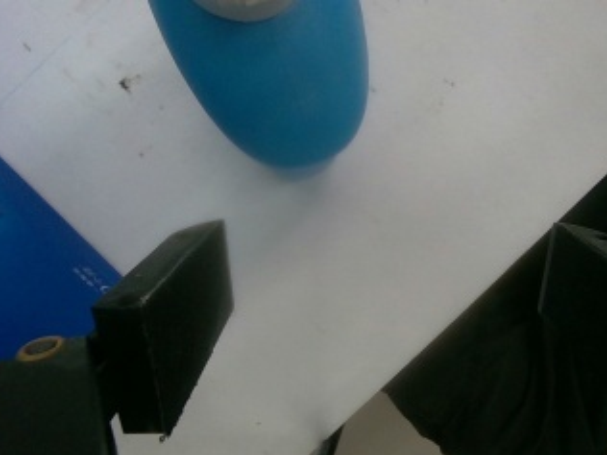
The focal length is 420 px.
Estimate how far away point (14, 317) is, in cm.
17.6
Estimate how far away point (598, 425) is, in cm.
39.7
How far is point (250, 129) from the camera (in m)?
0.111
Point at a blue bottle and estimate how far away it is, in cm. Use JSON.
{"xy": [273, 70], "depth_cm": 9.7}
